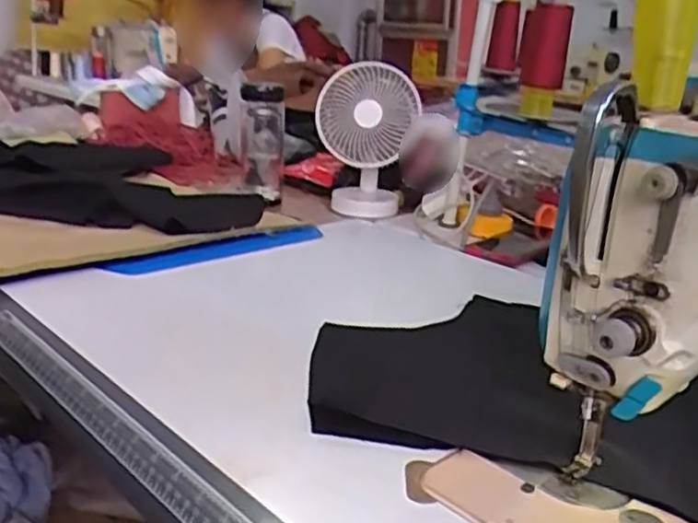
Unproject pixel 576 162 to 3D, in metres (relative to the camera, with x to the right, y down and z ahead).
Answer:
(0.108, -0.047, 0.346)

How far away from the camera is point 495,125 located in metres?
0.968

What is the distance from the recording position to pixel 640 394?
1.246 feet

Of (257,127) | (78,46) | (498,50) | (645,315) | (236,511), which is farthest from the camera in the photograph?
(78,46)

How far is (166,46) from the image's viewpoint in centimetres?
232.5

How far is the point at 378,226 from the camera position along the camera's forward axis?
1003mm

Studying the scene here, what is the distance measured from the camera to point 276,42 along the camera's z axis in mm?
2420

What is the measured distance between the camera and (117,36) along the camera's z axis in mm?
2408

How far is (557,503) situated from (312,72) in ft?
5.882

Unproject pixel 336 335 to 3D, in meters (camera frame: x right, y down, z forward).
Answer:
(-0.011, 0.065, 0.637)

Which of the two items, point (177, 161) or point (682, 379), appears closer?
point (682, 379)

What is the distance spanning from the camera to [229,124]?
1369 millimetres

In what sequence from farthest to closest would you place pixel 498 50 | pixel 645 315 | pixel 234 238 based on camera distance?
pixel 498 50
pixel 234 238
pixel 645 315

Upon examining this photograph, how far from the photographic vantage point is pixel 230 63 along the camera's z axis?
1994 mm

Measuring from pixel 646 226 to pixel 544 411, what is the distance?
8.30 inches

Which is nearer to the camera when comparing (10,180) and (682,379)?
(682,379)

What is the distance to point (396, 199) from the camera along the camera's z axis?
3.561ft

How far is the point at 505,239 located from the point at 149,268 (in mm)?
470

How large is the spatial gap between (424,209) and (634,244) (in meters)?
0.687

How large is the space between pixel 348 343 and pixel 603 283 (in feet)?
0.942

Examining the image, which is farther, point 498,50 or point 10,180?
point 498,50

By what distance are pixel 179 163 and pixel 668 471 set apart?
1.034m

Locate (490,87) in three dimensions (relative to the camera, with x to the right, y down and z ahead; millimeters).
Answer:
(202, -248, 1042)
